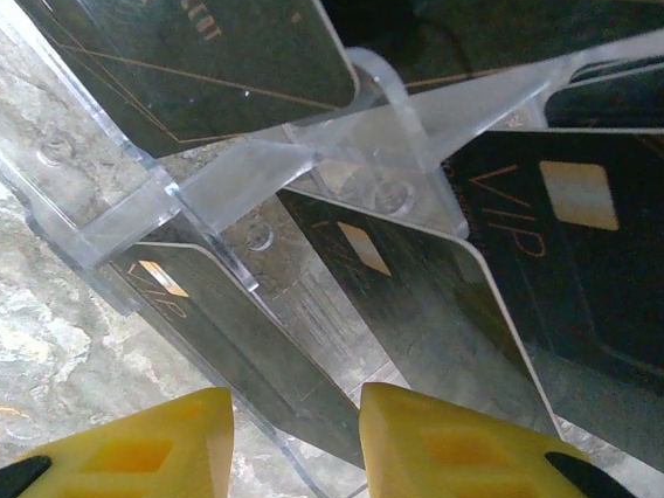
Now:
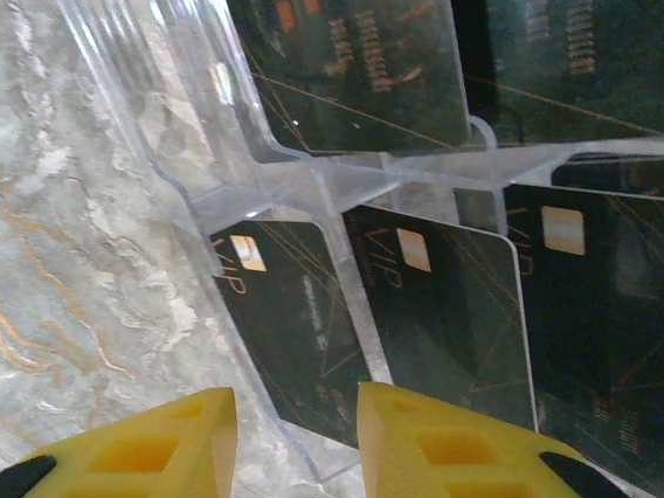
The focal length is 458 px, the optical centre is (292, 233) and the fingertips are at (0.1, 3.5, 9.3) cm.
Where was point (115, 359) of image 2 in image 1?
out of view
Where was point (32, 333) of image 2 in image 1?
out of view
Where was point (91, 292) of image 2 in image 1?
out of view
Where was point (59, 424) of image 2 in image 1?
out of view
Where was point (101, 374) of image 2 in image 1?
out of view
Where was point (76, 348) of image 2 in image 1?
out of view
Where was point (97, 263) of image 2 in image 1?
out of view
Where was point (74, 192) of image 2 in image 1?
out of view
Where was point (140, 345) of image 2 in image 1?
[24, 379]
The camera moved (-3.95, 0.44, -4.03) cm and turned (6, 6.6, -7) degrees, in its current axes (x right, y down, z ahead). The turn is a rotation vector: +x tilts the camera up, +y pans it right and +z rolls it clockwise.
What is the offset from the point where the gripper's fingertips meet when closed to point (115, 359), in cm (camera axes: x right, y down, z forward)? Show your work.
In image 1: out of view, so can't triangulate
Depth by eye ≈ 14.4 cm
Right of the camera = (x - centre x) · depth / focal length = (115 - 292) · 14.4 / 458 = -5.6 cm
Down from the camera = (y - centre y) · depth / focal length = (359 - 233) · 14.4 / 458 = 4.0 cm
Offset = (right, down, depth) - fingertips = (-5.6, 4.0, 14.4) - (0.1, 3.5, 9.3) = (-5.7, 0.5, 5.1) cm
Between the fingers? no
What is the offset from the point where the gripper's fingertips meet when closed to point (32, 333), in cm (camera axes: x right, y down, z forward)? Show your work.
In image 1: out of view, so can't triangulate
Depth by eye ≈ 13.2 cm
Right of the camera = (x - centre x) · depth / focal length = (32 - 292) · 13.2 / 458 = -7.5 cm
Down from the camera = (y - centre y) · depth / focal length = (333 - 233) · 13.2 / 458 = 2.9 cm
Offset = (right, down, depth) - fingertips = (-7.5, 2.9, 13.2) - (0.1, 3.5, 9.3) = (-7.6, -0.6, 3.9) cm
Between the fingers? no
